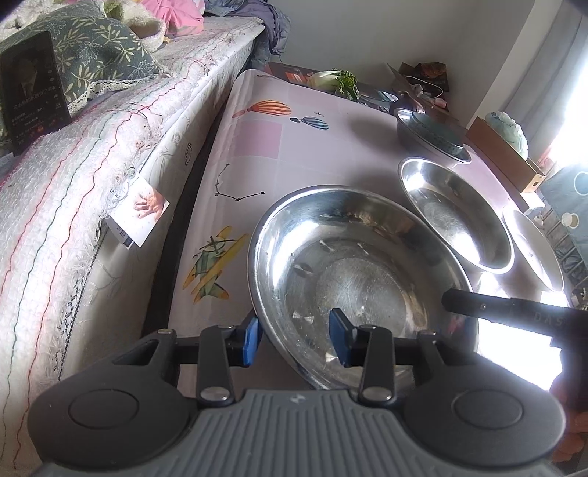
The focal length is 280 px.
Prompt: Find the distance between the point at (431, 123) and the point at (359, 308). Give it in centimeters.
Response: 45.0 cm

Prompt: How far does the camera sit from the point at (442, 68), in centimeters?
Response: 138.1 cm

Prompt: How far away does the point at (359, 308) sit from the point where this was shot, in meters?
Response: 0.192 m

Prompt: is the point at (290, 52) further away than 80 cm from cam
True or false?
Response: true

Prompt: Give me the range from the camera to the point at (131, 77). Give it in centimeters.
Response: 25.2 cm

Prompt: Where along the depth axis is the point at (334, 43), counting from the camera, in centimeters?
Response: 145.6 cm

